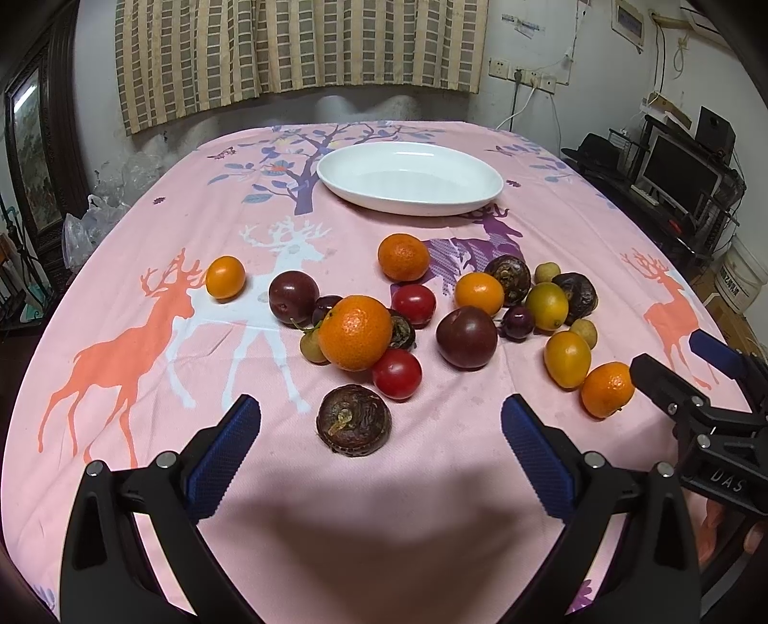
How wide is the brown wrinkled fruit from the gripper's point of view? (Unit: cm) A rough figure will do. 4
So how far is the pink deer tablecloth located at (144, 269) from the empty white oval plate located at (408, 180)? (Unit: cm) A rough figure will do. 37
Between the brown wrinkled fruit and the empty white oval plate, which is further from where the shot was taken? empty white oval plate
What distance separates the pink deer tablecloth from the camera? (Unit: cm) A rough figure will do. 26
